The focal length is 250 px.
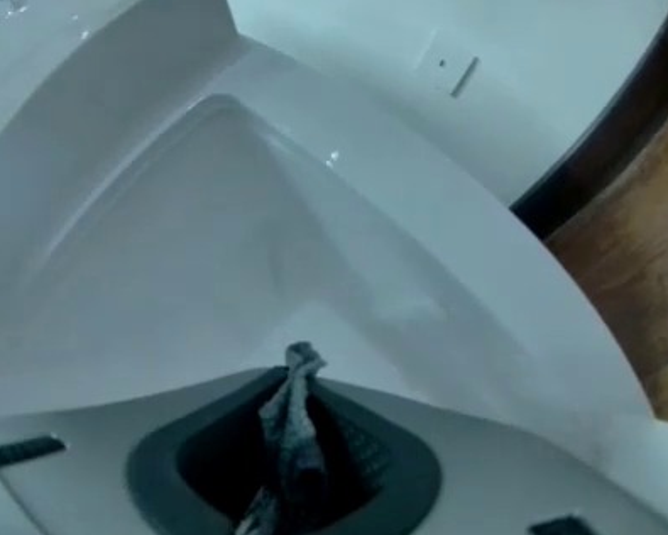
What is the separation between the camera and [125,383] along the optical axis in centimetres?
18.6

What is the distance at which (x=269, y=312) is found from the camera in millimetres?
240

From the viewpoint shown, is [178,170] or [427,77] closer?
[178,170]

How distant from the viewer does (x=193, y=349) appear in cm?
22.6

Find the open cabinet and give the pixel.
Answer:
[259, 234]

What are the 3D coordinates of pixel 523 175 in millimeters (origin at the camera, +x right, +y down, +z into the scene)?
(365, -164, 422)

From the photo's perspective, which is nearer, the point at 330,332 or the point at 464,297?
the point at 464,297

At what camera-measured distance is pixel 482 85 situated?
36.8 centimetres

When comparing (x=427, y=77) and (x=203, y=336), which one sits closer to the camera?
(x=203, y=336)

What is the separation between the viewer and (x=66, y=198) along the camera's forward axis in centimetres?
8.1

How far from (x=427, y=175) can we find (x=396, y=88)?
49.5 cm

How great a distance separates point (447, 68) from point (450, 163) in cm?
46.1

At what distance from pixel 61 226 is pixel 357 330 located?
0.778 ft

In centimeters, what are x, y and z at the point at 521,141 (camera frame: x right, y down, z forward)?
(35.0, -21.7, 39.1)

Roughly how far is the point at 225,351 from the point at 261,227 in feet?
0.443

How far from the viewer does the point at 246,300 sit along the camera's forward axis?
0.232 metres

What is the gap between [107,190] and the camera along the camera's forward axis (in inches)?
3.48

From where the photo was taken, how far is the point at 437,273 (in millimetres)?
100
